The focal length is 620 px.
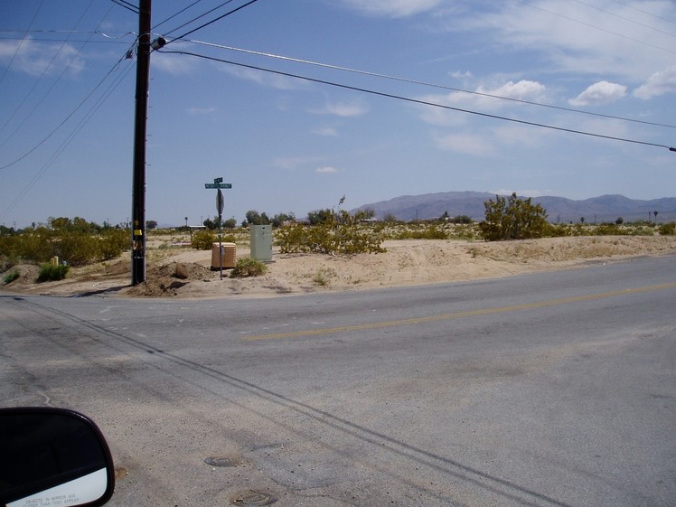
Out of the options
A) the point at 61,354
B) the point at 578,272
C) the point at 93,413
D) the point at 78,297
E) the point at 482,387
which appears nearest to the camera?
the point at 93,413

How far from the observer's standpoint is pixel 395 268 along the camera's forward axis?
1020 inches

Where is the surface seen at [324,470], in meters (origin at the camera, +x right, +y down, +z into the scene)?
(-0.11, 1.91, 5.51)

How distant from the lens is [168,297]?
19147 millimetres

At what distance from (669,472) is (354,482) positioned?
115 inches

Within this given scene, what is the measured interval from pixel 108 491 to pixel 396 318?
11563mm

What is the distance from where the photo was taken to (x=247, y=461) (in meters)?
5.68

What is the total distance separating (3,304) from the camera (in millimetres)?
17218

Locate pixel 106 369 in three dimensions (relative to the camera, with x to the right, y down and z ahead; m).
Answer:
(-3.35, 1.67, 9.05)

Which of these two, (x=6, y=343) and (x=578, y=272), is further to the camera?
(x=578, y=272)

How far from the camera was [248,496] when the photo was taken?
499 centimetres

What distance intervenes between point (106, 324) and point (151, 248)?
27123 millimetres

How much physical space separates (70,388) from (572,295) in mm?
14264

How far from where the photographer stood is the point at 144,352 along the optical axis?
33.5 ft

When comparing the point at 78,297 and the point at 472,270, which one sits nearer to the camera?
the point at 78,297

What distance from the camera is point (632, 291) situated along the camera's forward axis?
61.7 feet

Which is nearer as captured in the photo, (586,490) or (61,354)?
(586,490)

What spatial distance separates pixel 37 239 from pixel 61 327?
24499 mm

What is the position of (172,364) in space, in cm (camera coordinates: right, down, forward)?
(-247, 166, 934)

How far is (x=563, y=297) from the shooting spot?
57.8 ft

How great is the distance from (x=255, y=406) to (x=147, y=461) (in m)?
1.81

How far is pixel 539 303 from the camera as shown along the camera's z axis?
16569mm

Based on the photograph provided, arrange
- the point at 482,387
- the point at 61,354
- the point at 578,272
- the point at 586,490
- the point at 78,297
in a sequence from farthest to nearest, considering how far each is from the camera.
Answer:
the point at 578,272
the point at 78,297
the point at 61,354
the point at 482,387
the point at 586,490
